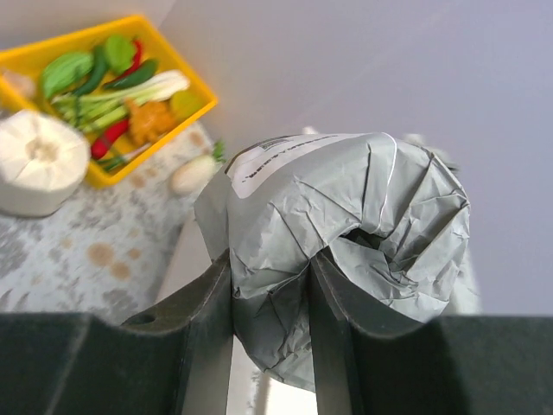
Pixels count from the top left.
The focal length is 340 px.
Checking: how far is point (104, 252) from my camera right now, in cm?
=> About 55.3 cm
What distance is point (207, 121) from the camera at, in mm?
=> About 831 mm
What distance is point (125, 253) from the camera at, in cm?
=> About 57.6 cm
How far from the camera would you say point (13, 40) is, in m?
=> About 0.599 m
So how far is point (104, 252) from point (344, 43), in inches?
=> About 21.8 in
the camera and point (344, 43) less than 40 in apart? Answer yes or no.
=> Yes
